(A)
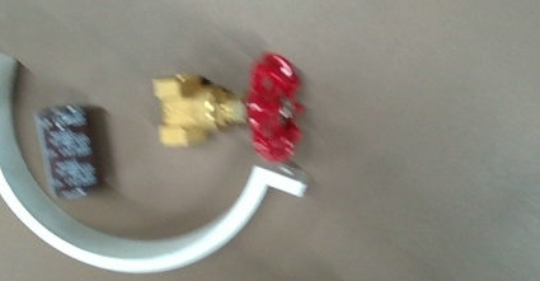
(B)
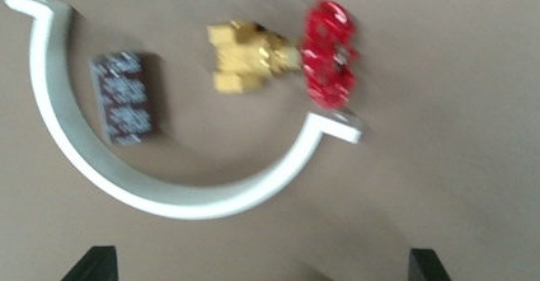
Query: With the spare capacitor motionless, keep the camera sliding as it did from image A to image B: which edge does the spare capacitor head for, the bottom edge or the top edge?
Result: the top edge
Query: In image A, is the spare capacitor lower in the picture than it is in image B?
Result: yes
